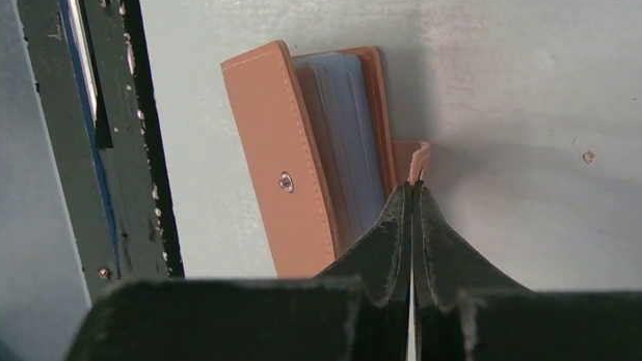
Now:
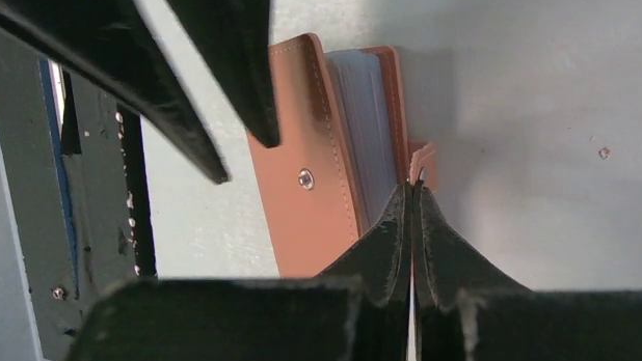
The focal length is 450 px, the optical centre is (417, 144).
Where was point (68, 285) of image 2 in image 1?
[111, 267]
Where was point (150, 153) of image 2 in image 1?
[167, 148]
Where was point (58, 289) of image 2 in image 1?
[103, 270]
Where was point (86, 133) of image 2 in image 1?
[115, 129]
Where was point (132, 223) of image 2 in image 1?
[158, 213]
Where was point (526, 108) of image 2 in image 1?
[506, 108]
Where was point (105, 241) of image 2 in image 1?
[138, 228]
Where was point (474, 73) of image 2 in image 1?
[453, 72]
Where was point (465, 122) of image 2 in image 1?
[447, 123]
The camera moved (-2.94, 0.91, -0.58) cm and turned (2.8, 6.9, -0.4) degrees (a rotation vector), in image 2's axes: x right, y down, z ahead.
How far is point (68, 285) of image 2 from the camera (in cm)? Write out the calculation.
Same point in image 1: (111, 267)
Lens distortion: small
Without the rotation = (111, 267) rotated by (-2.8, -6.9, 0.4) degrees = (17, 302)
Parallax in x = 17 - 68 = -51 px
Pixels from centre = 17 - 417 = -400 px
Depth = (focal length * move right - pixels from centre * move ahead) / parallax = (450 * (-2.94) - (-400) * (-0.58)) / (-51) = (-1323 - 232) / (-51) = -1555 / (-51) = 30.5 cm
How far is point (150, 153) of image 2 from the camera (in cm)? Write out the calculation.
Same point in image 1: (167, 148)
Lens distortion: small
Without the rotation = (167, 148) rotated by (-2.8, -6.9, 0.4) degrees = (90, 169)
Parallax in x = 90 - 150 = -60 px
Pixels from centre = 90 - 417 = -327 px
Depth = (focal length * move right - pixels from centre * move ahead) / parallax = (450 * (-2.94) - (-327) * (-0.58)) / (-60) = (-1323 - 189.66) / (-60) = -1512.66 / (-60) = 25.2 cm
